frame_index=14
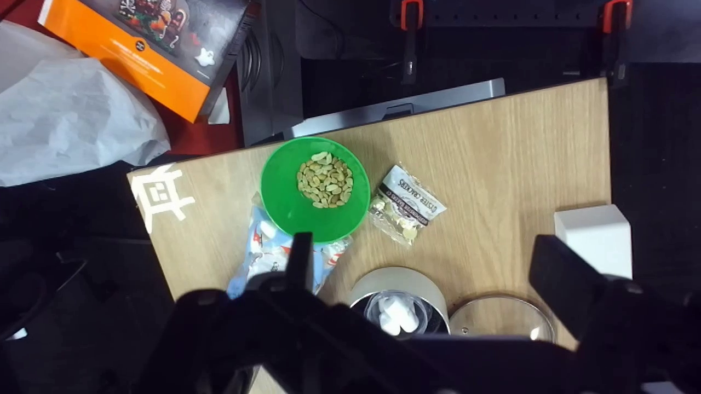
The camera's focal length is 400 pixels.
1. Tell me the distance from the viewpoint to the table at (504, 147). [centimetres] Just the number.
56.8
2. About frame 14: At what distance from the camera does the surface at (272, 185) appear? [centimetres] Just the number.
58.7
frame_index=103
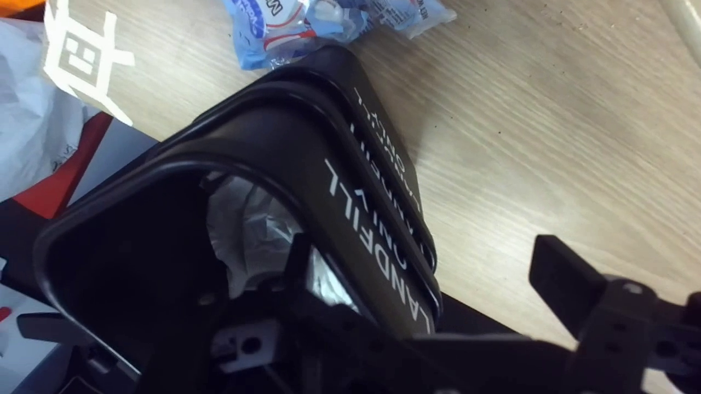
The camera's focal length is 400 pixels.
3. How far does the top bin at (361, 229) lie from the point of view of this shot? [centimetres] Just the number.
17.7
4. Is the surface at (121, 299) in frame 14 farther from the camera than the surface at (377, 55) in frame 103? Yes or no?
Yes.
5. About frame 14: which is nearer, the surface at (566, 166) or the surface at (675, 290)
surface at (566, 166)
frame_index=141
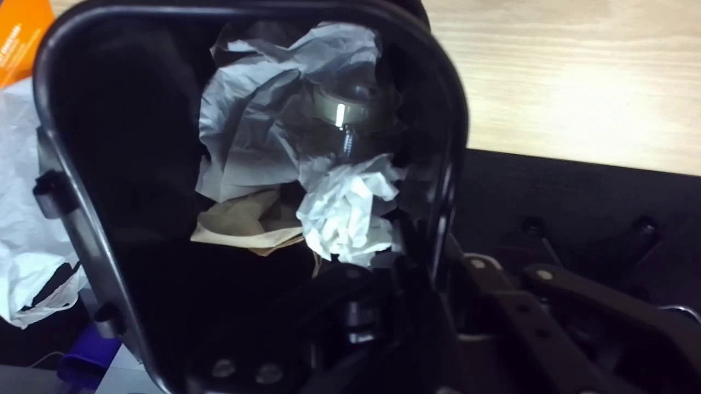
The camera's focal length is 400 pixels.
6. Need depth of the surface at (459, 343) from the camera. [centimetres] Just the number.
8.8
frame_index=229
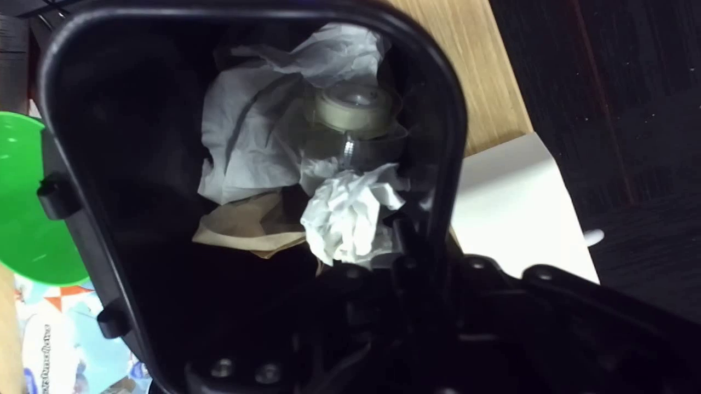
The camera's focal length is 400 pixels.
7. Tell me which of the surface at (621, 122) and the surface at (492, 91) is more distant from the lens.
surface at (621, 122)
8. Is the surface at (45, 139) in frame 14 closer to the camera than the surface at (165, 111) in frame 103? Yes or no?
No.
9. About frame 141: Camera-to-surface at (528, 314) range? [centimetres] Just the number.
9.6
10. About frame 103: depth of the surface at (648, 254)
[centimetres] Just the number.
43.3
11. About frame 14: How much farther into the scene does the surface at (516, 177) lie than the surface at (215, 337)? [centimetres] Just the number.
48.5
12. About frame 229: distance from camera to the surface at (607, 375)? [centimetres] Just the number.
7.6
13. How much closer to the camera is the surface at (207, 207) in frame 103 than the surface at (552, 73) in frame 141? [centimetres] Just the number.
16.2
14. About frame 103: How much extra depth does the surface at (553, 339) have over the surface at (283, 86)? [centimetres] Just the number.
32.0
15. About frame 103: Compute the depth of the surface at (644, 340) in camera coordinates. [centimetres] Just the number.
8.7
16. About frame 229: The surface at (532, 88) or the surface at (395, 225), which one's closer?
surface at (395, 225)
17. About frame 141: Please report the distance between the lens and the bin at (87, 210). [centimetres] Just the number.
12.4
